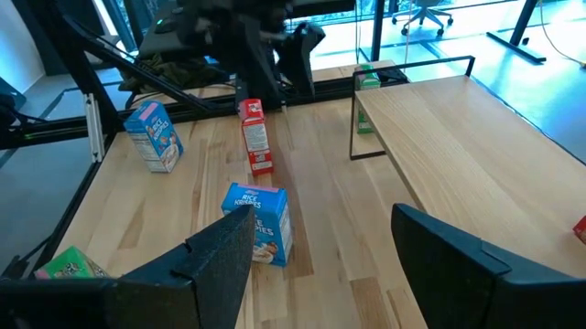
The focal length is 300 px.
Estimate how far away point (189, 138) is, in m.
0.684
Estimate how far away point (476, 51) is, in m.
2.888
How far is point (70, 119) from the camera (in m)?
0.754
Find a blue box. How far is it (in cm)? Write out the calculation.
Location: (147, 124)
Endpoints: (139, 106), (171, 170)
Size in the image = sqrt((171 - 139)^2 + (170 - 106)^2) = 72 px
Physical size: about 13.6 cm
Distance = focal length * physical size / size in the image = 300 * 13.6 / 72 = 56.7 cm
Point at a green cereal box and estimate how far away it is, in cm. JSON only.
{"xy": [70, 265], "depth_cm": 31.4}
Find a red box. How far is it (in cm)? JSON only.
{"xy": [251, 113], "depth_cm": 50.6}
